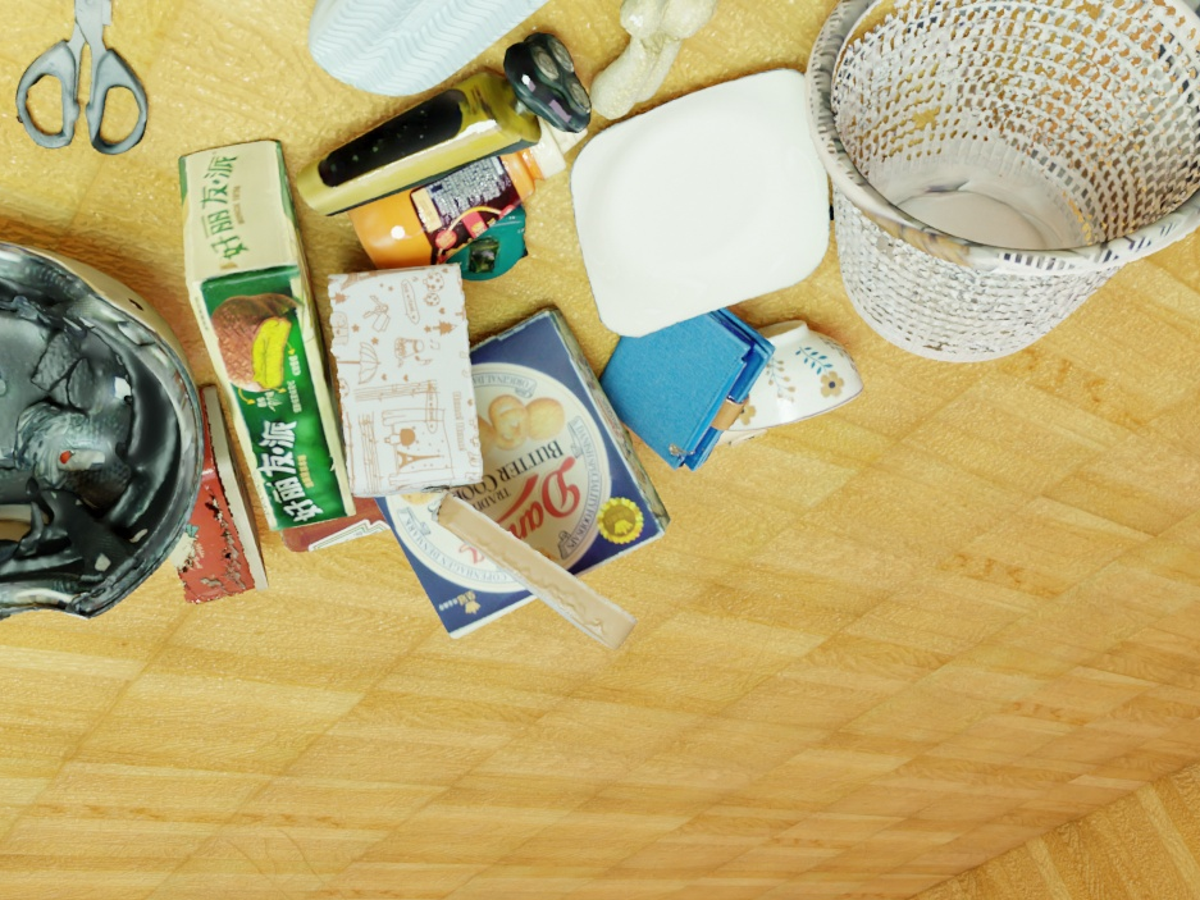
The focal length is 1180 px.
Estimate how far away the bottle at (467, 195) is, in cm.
70.2
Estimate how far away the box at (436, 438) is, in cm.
73.1
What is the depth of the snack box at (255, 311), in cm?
73.8
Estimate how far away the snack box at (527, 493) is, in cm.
85.3
